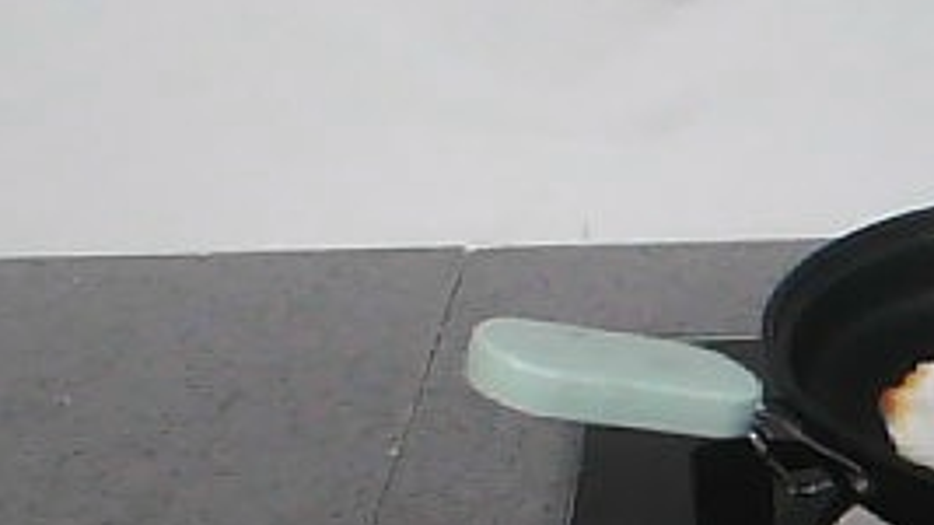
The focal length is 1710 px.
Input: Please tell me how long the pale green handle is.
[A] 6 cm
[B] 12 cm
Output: A
